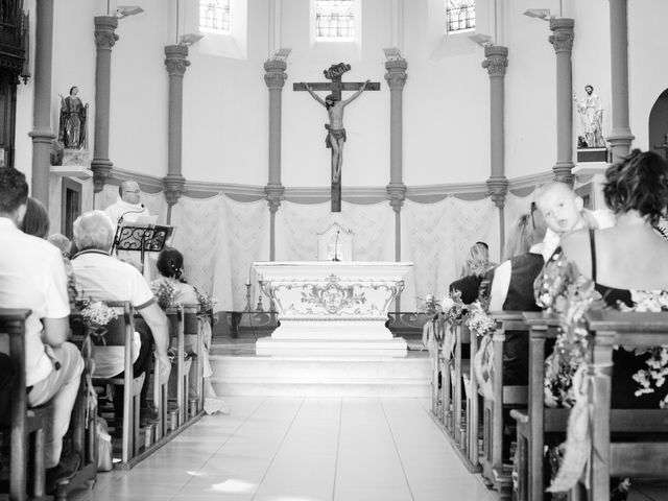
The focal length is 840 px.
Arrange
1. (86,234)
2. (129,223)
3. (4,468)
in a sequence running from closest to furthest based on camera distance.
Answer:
1. (4,468)
2. (86,234)
3. (129,223)

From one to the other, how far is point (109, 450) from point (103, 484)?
0.32 metres

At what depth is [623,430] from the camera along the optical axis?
2781 mm

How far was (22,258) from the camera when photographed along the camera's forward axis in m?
3.16

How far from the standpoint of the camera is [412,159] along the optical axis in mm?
13516

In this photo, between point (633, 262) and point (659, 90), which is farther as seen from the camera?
point (659, 90)

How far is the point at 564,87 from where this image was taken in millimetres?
11352

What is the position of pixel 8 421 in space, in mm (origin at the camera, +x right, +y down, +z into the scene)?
(-1162, 610, 3004)

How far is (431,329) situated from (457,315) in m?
1.50

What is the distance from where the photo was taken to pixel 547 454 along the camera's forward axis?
3205mm

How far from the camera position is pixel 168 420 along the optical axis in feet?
19.2

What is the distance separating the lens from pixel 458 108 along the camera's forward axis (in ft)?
43.4

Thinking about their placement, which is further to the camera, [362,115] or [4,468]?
[362,115]

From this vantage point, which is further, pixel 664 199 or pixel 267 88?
pixel 267 88

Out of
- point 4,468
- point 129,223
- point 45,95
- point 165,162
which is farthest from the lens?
point 165,162

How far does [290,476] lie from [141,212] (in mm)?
4646

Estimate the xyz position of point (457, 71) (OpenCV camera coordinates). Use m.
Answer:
(1.94, -2.81, 13.21)

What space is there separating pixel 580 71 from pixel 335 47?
4.38 m

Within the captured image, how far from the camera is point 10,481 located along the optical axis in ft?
9.91

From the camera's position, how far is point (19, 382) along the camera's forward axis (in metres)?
2.97

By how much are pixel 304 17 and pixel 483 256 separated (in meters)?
7.91

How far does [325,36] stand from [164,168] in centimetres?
352

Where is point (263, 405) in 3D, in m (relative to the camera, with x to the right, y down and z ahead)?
(-0.60, 1.32, 7.15)
